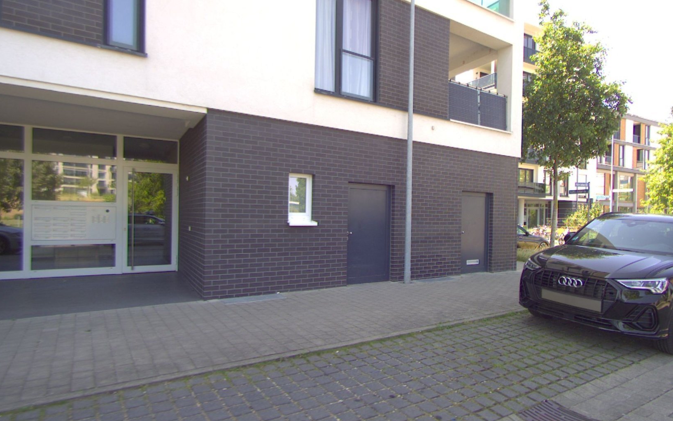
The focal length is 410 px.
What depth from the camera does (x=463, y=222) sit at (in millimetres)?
10057

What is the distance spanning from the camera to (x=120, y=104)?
6410mm

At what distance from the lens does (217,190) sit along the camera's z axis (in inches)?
265

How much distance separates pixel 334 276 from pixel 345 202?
142 cm

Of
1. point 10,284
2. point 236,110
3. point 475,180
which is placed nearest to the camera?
point 236,110

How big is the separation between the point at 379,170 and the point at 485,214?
3749mm

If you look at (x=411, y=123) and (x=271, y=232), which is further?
(x=411, y=123)

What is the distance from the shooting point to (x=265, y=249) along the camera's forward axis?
7.15m

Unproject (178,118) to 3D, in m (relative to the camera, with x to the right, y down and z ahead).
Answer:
(-2.94, -1.64, 7.69)

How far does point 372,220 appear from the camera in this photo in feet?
28.2

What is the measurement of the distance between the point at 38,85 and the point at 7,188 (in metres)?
10.1

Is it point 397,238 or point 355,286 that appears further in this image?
point 397,238

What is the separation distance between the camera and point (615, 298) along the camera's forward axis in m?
4.46

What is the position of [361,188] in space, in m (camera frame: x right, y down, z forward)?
(0.51, -0.45, 8.38)

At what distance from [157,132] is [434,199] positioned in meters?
6.43

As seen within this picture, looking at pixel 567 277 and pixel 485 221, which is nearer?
pixel 567 277

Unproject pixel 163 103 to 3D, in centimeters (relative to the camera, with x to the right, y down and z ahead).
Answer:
(-263, -156, 629)

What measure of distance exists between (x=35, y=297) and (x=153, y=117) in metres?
4.30

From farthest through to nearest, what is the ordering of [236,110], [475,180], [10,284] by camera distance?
[475,180]
[10,284]
[236,110]

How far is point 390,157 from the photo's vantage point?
28.0 ft

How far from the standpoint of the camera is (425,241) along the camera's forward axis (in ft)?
30.2

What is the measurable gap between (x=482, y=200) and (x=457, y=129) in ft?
6.66

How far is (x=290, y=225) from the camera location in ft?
24.3
